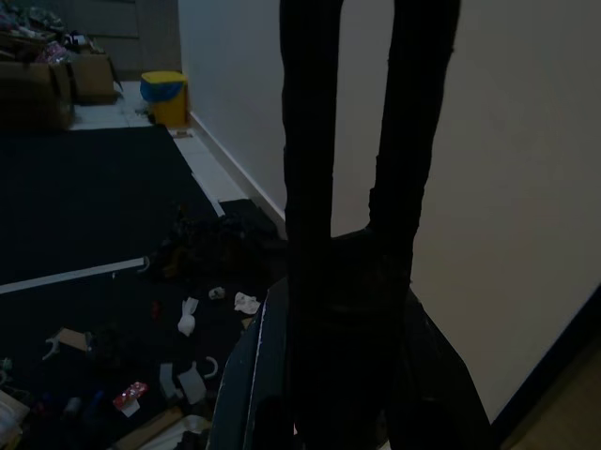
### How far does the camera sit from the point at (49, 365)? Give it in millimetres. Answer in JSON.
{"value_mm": 872}

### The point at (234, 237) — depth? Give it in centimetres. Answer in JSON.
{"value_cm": 114.4}

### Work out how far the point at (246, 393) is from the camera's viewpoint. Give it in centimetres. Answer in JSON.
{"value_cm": 6.4}

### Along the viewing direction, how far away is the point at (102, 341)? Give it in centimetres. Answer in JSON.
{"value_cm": 88.7}

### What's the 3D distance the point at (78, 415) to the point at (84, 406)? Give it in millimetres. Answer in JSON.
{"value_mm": 21}

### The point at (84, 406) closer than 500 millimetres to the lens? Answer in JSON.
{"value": false}

